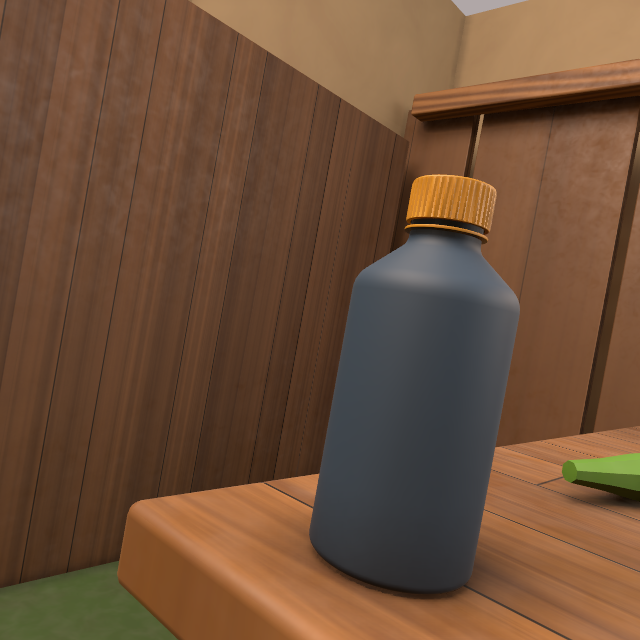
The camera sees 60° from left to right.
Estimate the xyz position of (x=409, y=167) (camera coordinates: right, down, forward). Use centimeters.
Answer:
(40.2, -68.5, 247.2)

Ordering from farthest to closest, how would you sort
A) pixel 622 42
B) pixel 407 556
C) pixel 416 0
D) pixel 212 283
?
pixel 416 0 > pixel 622 42 > pixel 212 283 > pixel 407 556

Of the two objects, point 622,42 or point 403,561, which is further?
point 622,42

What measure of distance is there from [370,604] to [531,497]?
273mm

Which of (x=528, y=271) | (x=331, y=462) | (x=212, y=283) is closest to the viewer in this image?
(x=331, y=462)

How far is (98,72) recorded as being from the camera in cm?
135.8

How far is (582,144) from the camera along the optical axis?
6.490 ft

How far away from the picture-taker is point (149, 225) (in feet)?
4.97

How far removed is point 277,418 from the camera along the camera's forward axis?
6.509 ft

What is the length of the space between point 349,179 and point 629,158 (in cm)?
96.5

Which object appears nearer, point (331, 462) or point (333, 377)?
point (331, 462)

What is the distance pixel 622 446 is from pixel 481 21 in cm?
248.1

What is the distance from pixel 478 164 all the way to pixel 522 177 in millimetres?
205

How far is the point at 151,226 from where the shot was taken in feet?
4.98

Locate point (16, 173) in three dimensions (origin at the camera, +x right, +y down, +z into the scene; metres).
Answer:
(-0.693, -0.335, 1.257)

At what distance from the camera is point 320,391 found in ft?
7.01

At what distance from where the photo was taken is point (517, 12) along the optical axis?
2.56 metres

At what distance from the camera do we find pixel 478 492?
0.27m

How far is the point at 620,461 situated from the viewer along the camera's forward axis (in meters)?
0.49

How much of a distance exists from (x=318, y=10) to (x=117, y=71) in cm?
96.0

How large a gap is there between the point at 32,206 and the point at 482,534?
128.4 cm

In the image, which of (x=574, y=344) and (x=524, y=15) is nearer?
(x=574, y=344)

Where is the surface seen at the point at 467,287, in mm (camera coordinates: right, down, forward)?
(68, -15, 253)
